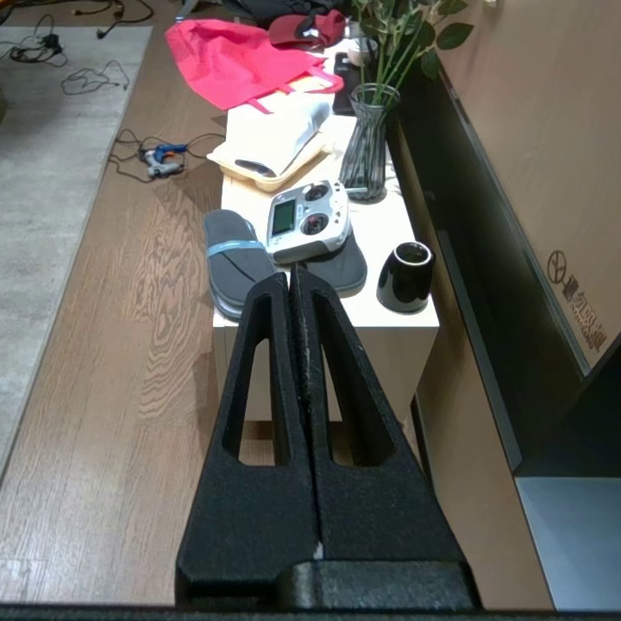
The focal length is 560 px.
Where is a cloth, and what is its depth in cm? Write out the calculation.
Pixel: (233, 67)
Edges: (176, 63), (322, 69)
Apparent size = sqrt((322 - 176)^2 + (69 - 63)^2) = 146 px
True size ≈ 39.9 cm
Distance = focal length * true size / apparent size = 560 * 39.9 / 146 = 153.0 cm
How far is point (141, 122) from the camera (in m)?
2.137
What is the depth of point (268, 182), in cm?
112.6
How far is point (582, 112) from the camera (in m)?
0.685
